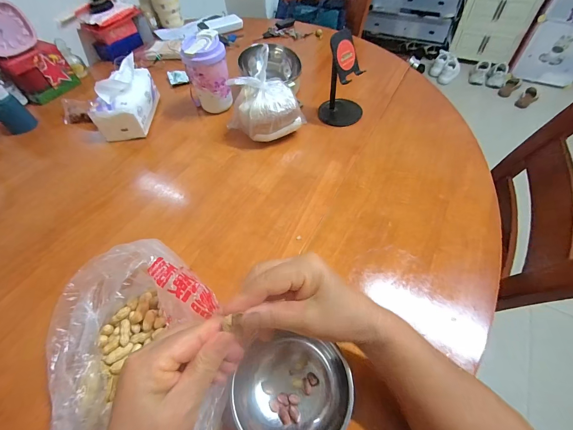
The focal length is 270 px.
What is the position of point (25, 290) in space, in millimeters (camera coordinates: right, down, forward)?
(-384, 110, 398)

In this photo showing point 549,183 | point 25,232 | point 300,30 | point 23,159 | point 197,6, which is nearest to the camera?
point 25,232

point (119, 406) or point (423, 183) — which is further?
point (423, 183)

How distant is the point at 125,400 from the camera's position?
18.6 centimetres

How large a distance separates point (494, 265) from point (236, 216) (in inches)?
15.36

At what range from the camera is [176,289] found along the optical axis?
0.299 meters

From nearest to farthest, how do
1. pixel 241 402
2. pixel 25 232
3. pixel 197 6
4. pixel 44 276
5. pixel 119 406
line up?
pixel 119 406 → pixel 241 402 → pixel 44 276 → pixel 25 232 → pixel 197 6

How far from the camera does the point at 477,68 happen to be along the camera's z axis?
80.86 inches

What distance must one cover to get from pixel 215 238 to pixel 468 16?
264.6cm

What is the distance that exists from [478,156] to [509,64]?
221.1 cm

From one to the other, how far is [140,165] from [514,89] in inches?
93.61

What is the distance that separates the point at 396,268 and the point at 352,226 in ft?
0.294

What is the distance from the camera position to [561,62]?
179.2 centimetres

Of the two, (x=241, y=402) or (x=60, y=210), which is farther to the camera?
(x=60, y=210)

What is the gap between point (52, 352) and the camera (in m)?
0.304

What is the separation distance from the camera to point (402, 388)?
242 millimetres

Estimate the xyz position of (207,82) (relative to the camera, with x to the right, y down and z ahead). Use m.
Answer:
(-0.166, -0.279, 0.572)

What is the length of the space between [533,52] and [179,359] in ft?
9.062

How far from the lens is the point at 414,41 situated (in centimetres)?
230.0

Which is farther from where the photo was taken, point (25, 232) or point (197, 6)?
point (197, 6)

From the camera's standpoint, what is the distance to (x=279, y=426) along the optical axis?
273 mm

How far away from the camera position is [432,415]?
0.761 feet

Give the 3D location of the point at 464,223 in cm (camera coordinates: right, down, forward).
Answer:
(28.3, 1.3, 43.2)
